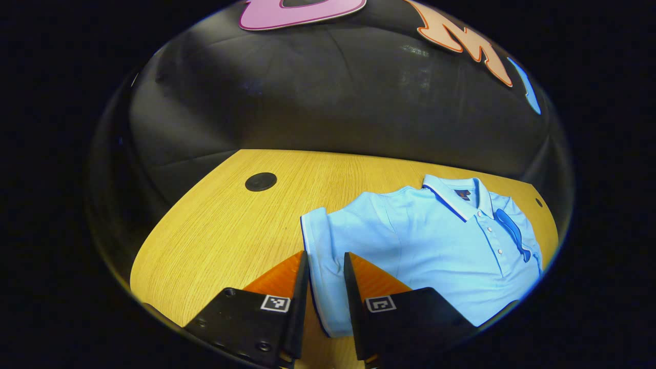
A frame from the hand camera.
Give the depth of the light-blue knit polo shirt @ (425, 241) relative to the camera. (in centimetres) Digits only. 16.1
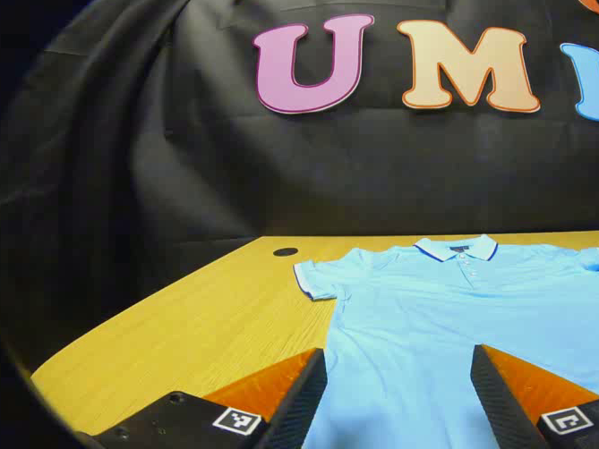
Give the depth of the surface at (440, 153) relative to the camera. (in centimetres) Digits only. 55.2
